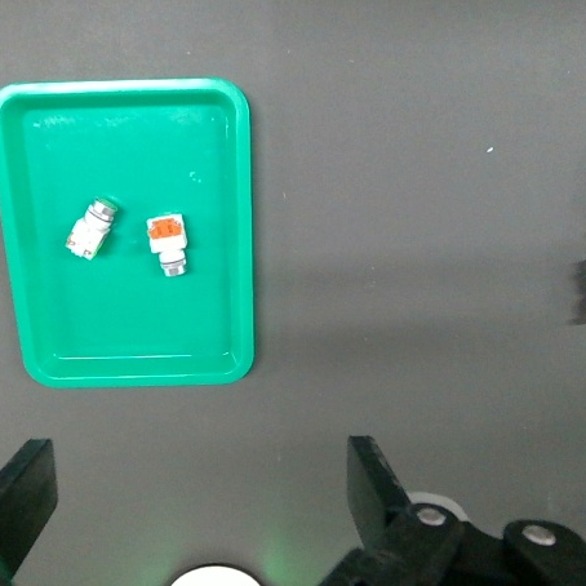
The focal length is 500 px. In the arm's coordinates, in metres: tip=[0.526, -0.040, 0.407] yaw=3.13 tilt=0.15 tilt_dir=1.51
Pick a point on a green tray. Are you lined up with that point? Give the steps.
Green tray: at (158, 147)
Spot straight below the gripper: (228, 251)
Error right in the image ~ -0.072 m
Error up in the image ~ 0.114 m
Image right, in the arm's axes = (cos(yaw), sin(yaw)) = (cos(3.13), sin(3.13)) = (-1.000, 0.012)
Image up, in the arm's axes = (-sin(yaw), cos(yaw)) = (-0.012, -1.000)
Move = error right * image right + error up * image up = -0.072 * (-1.000, 0.012) + 0.114 * (-0.012, -1.000) = (0.071, -0.115) m
Goal = tip + move = (0.526, -0.040) + (0.071, -0.115) = (0.597, -0.155) m
Distance to move = sqrt(0.071**2 + (-0.115)**2) = 0.135 m
Lined up (within 0.02 m)? 0.135 >= 0.02, so no
